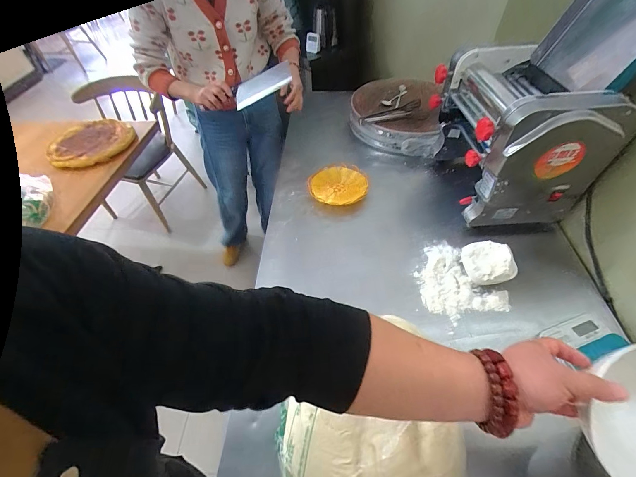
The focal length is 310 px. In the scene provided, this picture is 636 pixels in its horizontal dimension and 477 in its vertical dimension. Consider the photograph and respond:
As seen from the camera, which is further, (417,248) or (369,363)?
(417,248)

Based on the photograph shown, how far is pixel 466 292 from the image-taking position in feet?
2.387

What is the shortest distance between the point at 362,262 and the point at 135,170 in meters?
1.367

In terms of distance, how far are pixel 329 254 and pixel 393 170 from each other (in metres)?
0.475

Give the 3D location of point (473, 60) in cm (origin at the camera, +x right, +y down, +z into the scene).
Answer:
(36.9, -42.4, 73.8)

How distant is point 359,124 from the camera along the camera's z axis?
3.549 feet

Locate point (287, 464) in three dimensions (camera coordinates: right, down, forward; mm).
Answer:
(-46, 335, 461)

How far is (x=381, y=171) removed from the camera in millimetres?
1143

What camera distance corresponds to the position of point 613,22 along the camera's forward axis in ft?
2.294

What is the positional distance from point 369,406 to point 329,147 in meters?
1.174

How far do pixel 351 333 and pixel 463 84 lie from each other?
0.772 m

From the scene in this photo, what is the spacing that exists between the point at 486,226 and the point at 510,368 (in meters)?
0.599

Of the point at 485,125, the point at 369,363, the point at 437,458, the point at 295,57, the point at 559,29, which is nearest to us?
the point at 369,363

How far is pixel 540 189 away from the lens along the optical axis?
0.716 metres

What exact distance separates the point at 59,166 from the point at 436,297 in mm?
1302

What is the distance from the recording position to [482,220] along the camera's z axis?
81.1cm

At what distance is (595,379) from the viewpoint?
1.014ft

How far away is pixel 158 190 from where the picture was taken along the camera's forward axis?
204.4 centimetres

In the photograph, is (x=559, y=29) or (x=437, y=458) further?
(x=559, y=29)

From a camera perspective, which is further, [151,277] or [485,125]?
[485,125]

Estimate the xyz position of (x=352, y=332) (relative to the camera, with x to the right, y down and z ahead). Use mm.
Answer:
(35, 96, 316)

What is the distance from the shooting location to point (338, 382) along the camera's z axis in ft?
1.000

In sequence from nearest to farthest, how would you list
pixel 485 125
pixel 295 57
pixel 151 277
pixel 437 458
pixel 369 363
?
pixel 151 277, pixel 369 363, pixel 437 458, pixel 485 125, pixel 295 57
